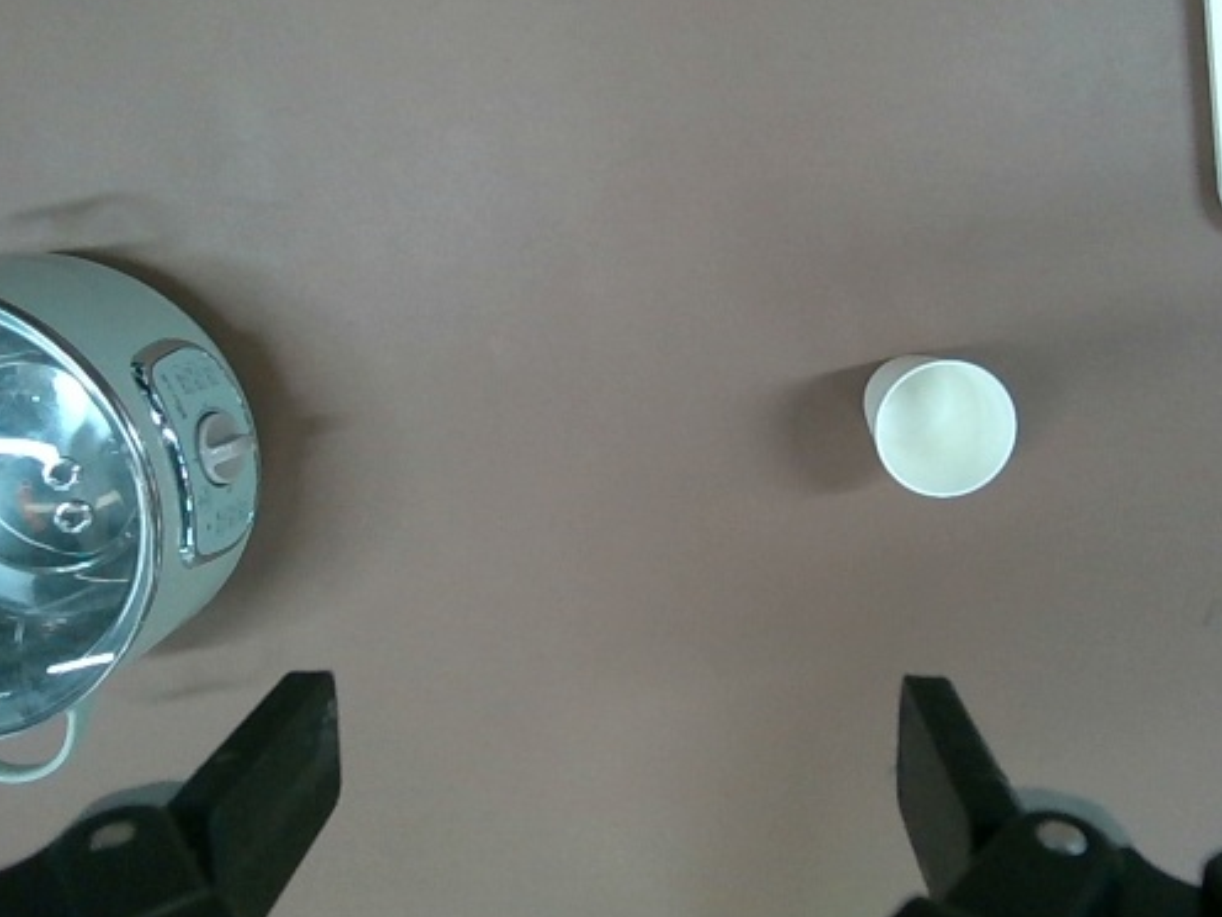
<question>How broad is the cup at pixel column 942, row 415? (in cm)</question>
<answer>About 8.2 centimeters, judging by the image.</answer>
